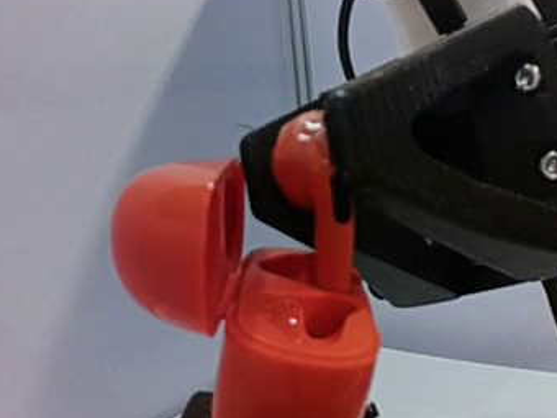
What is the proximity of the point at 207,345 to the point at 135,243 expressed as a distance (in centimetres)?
83.4

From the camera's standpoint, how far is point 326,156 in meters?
0.086

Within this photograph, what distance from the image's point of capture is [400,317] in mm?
1004

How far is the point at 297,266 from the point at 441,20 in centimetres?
10.8

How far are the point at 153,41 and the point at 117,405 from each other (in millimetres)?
514

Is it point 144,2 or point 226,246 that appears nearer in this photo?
point 226,246

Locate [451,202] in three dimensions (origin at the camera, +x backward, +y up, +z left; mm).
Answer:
(-93, 1, -30)

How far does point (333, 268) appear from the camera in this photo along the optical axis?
0.087m

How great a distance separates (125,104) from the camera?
0.717m

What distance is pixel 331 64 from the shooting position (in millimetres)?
982

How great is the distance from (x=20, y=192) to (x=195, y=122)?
30.4cm

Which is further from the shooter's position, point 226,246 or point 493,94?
point 493,94

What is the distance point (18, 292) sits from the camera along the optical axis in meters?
0.610

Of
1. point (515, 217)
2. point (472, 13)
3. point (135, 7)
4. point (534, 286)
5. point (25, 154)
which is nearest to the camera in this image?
point (515, 217)

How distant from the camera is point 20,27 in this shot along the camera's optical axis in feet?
1.902

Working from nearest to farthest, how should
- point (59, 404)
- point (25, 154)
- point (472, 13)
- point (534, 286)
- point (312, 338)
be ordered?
point (312, 338) < point (472, 13) < point (25, 154) < point (59, 404) < point (534, 286)

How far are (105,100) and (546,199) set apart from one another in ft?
2.151

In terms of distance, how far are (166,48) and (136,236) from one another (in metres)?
0.743

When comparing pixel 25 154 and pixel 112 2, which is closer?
pixel 25 154

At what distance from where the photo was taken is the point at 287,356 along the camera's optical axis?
2.62 inches

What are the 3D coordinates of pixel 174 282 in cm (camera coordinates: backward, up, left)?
(-7.2, -1.0, 1.3)

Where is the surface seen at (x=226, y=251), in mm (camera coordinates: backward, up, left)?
(-82, -6, 8)

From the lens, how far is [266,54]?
0.945 m
